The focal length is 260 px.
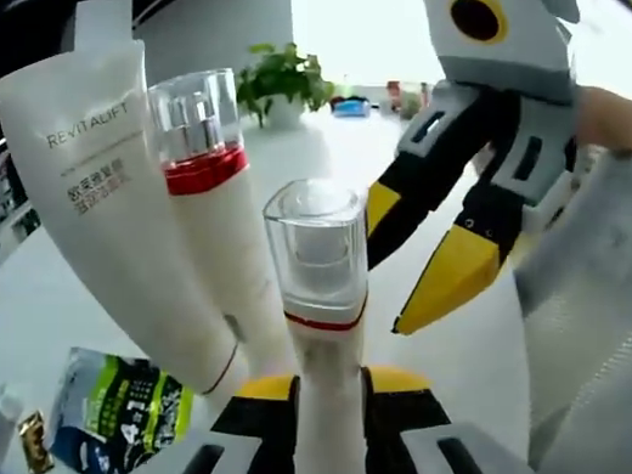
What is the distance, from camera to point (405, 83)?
88.7 cm

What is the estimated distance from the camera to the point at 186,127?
0.292ft

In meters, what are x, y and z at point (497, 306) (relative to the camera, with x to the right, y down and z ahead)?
(0.150, 0.056, 0.169)

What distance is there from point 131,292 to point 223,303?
0.058 meters

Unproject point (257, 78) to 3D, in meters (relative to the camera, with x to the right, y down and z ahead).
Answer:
(-0.206, -0.543, 0.748)

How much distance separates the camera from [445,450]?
1.70 inches

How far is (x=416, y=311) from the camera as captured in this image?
0.086 meters

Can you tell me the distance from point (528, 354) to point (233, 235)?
0.211 metres

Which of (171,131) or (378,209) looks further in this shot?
(378,209)

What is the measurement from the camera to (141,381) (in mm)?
136

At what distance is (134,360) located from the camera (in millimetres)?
151

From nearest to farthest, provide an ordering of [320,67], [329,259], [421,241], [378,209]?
[329,259] < [378,209] < [421,241] < [320,67]

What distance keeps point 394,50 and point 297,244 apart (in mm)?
2346

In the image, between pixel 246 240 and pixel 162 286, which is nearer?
pixel 162 286

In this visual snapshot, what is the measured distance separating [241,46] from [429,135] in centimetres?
279.9

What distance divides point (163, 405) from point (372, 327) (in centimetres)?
16.0

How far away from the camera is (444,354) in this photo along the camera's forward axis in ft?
0.477

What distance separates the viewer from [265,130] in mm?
853

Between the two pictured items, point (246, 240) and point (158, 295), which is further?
point (246, 240)

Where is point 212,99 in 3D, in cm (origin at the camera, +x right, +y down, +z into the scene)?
(-4.5, -6.0, 9.3)

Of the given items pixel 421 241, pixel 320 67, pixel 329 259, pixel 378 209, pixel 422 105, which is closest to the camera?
pixel 329 259

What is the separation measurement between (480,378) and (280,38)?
2699mm

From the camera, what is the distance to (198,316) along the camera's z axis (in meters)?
0.101
